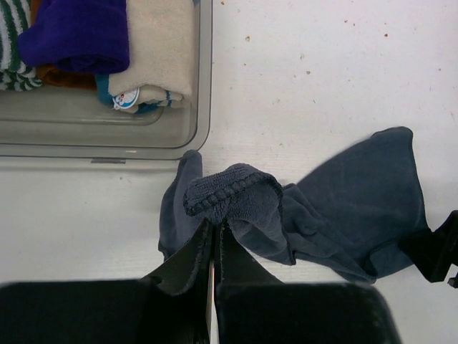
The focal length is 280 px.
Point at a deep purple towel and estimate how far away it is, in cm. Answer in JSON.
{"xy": [80, 36], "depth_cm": 26.7}
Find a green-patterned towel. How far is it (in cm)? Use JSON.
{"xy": [18, 77], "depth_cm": 33.9}
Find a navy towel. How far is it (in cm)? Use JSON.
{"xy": [342, 220], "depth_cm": 43.5}
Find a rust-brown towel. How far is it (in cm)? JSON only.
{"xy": [50, 74], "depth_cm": 33.1}
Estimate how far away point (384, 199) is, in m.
0.45
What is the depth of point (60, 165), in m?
0.37
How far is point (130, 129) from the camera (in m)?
0.39
